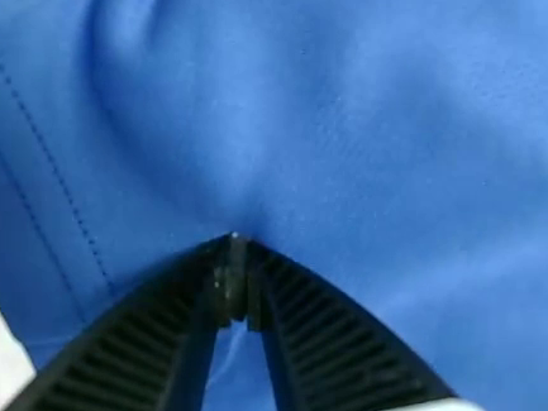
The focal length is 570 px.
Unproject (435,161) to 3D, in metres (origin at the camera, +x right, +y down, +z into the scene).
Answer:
(0.035, -0.010, 0.124)

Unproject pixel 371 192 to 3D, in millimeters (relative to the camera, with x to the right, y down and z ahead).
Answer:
(21, -3, 125)

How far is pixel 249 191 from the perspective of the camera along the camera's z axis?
12.1cm

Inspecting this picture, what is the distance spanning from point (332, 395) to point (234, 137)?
0.172 feet

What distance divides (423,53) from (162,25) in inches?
2.00

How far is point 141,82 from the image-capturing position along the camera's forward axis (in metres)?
0.107

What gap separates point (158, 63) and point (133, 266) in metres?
0.044

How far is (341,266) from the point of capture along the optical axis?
5.16 inches

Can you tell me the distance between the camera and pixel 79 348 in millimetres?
92

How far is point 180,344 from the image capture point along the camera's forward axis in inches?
3.76

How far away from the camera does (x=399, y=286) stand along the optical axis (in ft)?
0.443

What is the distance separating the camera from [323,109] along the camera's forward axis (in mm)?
116

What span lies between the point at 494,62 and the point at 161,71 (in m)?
0.066

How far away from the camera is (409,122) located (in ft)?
0.390

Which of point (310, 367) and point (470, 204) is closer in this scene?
point (310, 367)

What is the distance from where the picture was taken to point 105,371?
9.0cm

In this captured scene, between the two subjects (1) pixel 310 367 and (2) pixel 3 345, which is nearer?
(1) pixel 310 367

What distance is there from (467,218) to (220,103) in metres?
0.062

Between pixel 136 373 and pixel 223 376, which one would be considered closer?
pixel 136 373

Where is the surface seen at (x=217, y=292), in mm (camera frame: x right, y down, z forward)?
(-11, 17, 114)
